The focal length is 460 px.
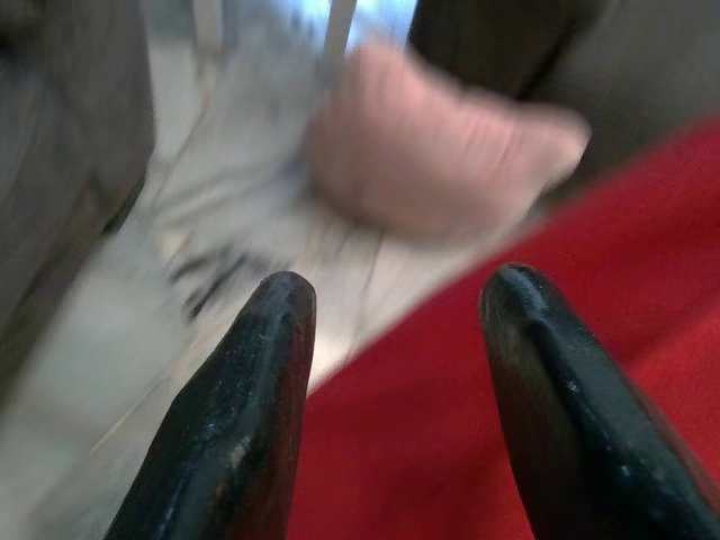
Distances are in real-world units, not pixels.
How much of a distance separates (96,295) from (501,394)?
0.83 m

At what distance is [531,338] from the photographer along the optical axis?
0.235 ft

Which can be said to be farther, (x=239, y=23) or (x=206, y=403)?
(x=239, y=23)

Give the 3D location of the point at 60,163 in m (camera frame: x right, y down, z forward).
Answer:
(-0.358, -0.120, 0.531)

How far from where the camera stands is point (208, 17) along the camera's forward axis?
39.10 inches

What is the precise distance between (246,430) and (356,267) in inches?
32.58

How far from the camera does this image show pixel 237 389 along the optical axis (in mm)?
61

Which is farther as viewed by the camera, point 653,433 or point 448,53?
point 448,53

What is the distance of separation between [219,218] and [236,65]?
395 millimetres

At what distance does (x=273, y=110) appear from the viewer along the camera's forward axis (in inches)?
38.89

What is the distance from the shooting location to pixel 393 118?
2.286 feet

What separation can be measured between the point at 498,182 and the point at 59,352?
2.535 feet

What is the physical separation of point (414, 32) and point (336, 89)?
17.1 cm

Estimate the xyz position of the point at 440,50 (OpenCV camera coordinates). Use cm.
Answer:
(12.2, -35.6, 75.1)

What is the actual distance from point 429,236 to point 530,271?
2.847ft

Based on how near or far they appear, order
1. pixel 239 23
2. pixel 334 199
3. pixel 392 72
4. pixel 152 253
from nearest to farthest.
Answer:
pixel 392 72
pixel 152 253
pixel 334 199
pixel 239 23

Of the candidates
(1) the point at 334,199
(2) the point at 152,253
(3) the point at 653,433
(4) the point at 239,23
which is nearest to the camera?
(3) the point at 653,433

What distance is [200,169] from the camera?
88.8 cm

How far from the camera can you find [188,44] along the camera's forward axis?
97.5cm

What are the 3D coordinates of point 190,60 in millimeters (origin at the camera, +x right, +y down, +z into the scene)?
(-383, -451, 993)

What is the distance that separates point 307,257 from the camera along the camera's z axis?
866 millimetres

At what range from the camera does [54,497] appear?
62.3cm

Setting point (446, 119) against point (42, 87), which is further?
point (446, 119)
